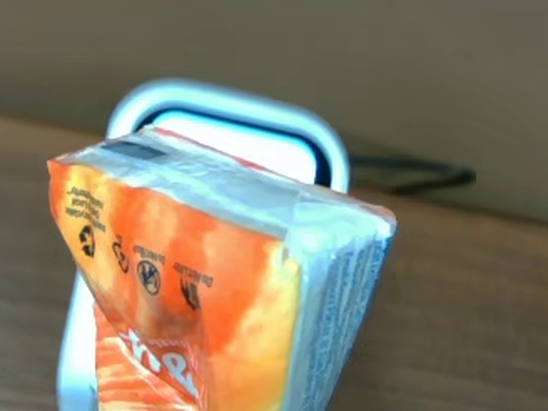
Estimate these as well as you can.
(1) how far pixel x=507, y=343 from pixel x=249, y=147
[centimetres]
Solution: 18.8 centimetres
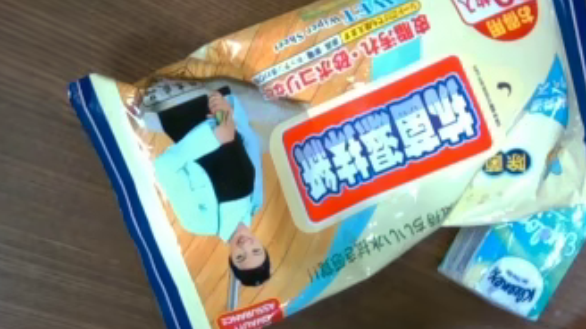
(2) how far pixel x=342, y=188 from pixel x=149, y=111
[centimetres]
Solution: 8.9 centimetres
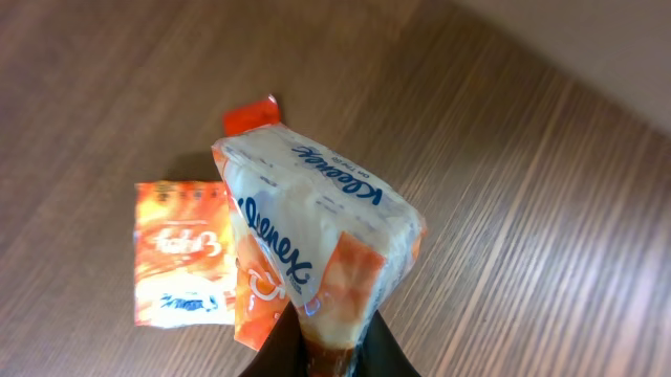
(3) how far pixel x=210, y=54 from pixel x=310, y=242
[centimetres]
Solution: 18.2 centimetres
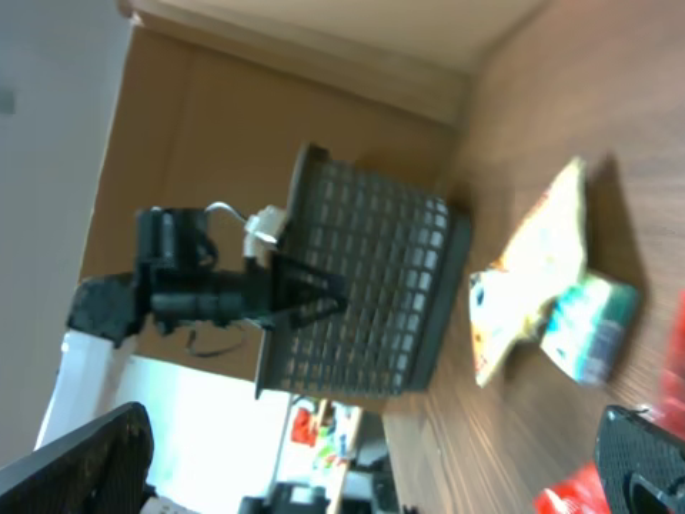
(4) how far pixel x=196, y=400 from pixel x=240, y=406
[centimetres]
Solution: 25.5 centimetres
